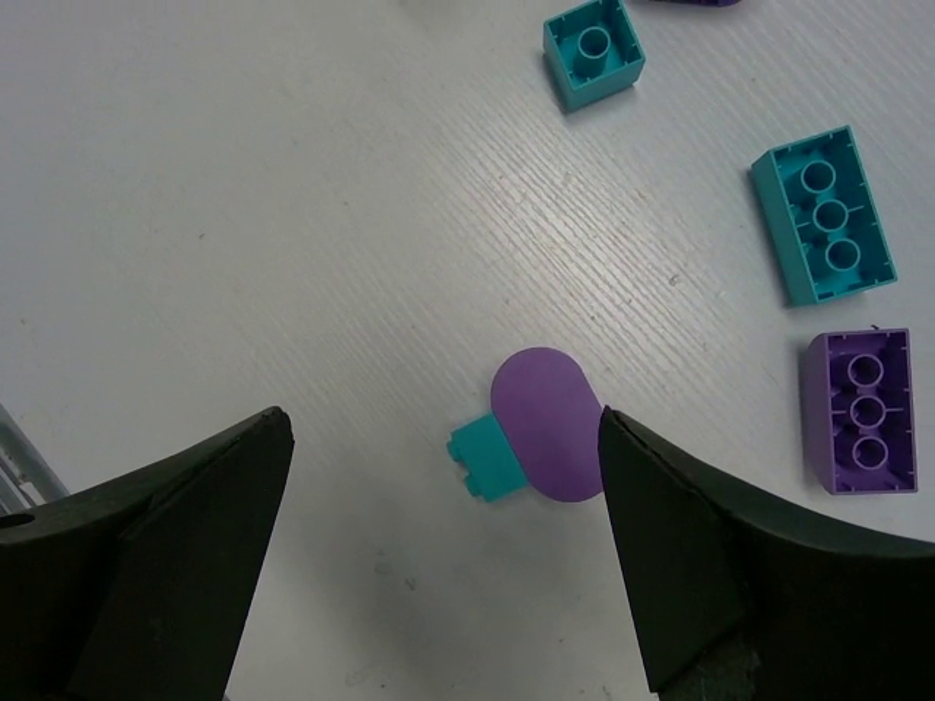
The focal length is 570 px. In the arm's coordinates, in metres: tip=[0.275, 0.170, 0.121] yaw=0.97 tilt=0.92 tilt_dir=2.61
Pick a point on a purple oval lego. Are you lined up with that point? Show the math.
Purple oval lego: pixel (545, 424)
Spot straight below the gripper: (476, 404)
Offset right in the image ≈ 0.029 m
Offset up in the image ≈ -0.007 m
Image right, in the arm's axes = (cos(yaw), sin(yaw)) = (cos(0.97), sin(0.97)) = (0.565, 0.825)
Image up, in the arm's axes = (-sin(yaw), cos(yaw)) = (-0.825, 0.565)
Move = offset right × image right + offset up × image up = 0.029 × (0.565, 0.825) + (-0.007) × (-0.825, 0.565) = (0.022, 0.020) m
Target = tip + move = (0.275, 0.170) + (0.022, 0.020) = (0.297, 0.190) m
Distance to move = √(0.022² + 0.020²) = 0.030 m
Lined up (within 0.02 m)? 0.030 ≥ 0.02, so no
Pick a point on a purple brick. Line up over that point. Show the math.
Purple brick: pixel (862, 411)
Spot straight below the gripper: (476, 404)
Offset right in the image ≈ 0.155 m
Offset up in the image ≈ -0.002 m
Image right, in the arm's axes = (cos(yaw), sin(yaw)) = (cos(0.97), sin(0.97)) = (0.565, 0.825)
Image up, in the arm's axes = (-sin(yaw), cos(yaw)) = (-0.825, 0.565)
Move = offset right × image right + offset up × image up = 0.155 × (0.565, 0.825) + (-0.002) × (-0.825, 0.565) = (0.089, 0.127) m
Target = tip + move = (0.275, 0.170) + (0.089, 0.127) = (0.364, 0.297) m
Distance to move = √(0.089² + 0.127²) = 0.155 m
Lined up already (within 0.02 m)? 0.155 ≥ 0.02, so no
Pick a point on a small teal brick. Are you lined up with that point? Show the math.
Small teal brick: pixel (487, 457)
Spot straight below the gripper: (476, 404)
Offset right in the image ≈ 0.006 m
Offset up in the image ≈ -0.020 m
Image right, in the arm's axes = (cos(yaw), sin(yaw)) = (cos(0.97), sin(0.97)) = (0.565, 0.825)
Image up, in the arm's axes = (-sin(yaw), cos(yaw)) = (-0.825, 0.565)
Move = offset right × image right + offset up × image up = 0.006 × (0.565, 0.825) + (-0.020) × (-0.825, 0.565) = (0.020, -0.006) m
Target = tip + move = (0.275, 0.170) + (0.020, -0.006) = (0.295, 0.164) m
Distance to move = √(0.020² + (-0.006)²) = 0.021 m
Lined up (within 0.02 m)? 0.021 ≥ 0.02, so no
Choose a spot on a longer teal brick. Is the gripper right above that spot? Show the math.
Longer teal brick: pixel (823, 215)
Spot straight below the gripper: (476, 404)
Offset right in the image ≈ 0.141 m
Offset up in the image ≈ 0.077 m
Image right, in the arm's axes = (cos(yaw), sin(yaw)) = (cos(0.97), sin(0.97)) = (0.565, 0.825)
Image up, in the arm's axes = (-sin(yaw), cos(yaw)) = (-0.825, 0.565)
Move = offset right × image right + offset up × image up = 0.141 × (0.565, 0.825) + 0.077 × (-0.825, 0.565) = (0.016, 0.160) m
Target = tip + move = (0.275, 0.170) + (0.016, 0.160) = (0.291, 0.330) m
Distance to move = √(0.016² + 0.160²) = 0.161 m
Lined up (within 0.02 m)? 0.161 ≥ 0.02, so no
